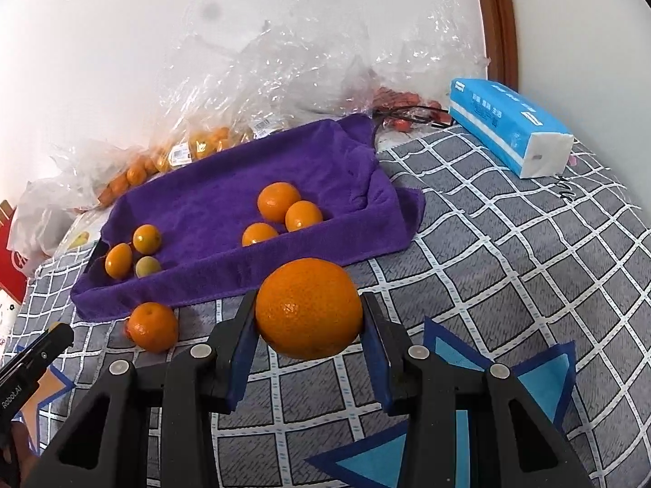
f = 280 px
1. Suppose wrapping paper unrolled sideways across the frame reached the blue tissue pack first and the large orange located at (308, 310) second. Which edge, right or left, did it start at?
right
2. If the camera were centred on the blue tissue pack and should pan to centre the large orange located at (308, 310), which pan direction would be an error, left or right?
right
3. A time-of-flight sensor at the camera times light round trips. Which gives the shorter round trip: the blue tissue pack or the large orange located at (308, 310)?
the large orange
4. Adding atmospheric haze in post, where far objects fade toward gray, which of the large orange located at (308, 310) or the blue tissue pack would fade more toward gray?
the blue tissue pack
